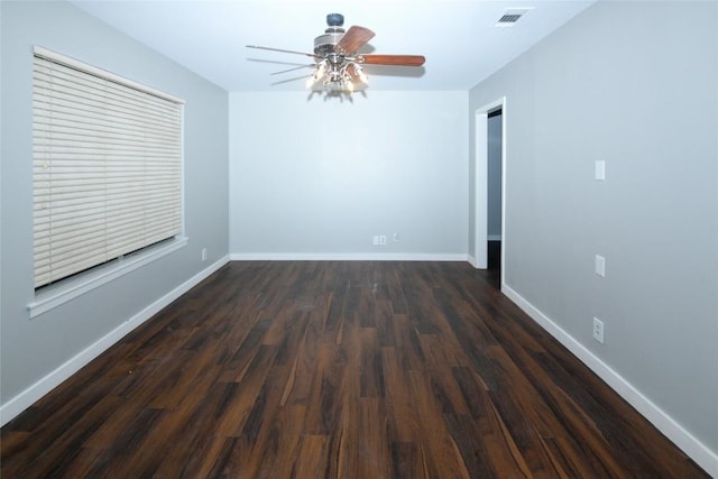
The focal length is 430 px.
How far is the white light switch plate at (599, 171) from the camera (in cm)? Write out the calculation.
Endpoints: (599, 159), (599, 180)
Actual size ≈ 13.2 cm
Size in the image = 180 − 159 = 21 px
Distance = focal length × actual size ÷ size in the image = 430 × 13.2 ÷ 21 = 270.3 cm
